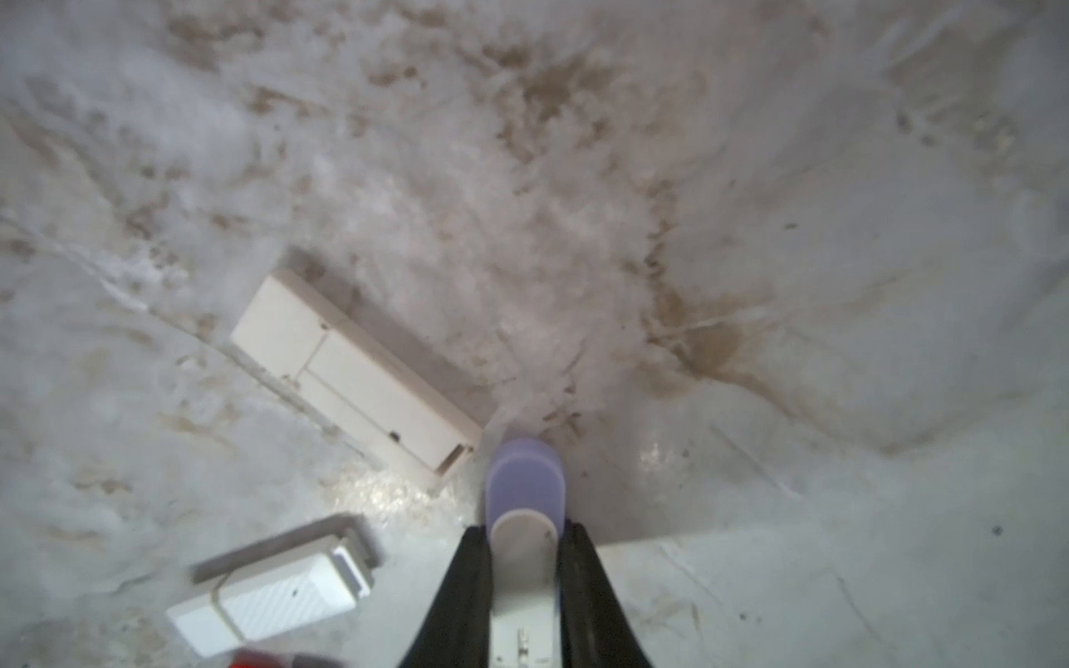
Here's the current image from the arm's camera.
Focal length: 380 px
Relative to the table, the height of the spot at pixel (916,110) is 0.000 metres.
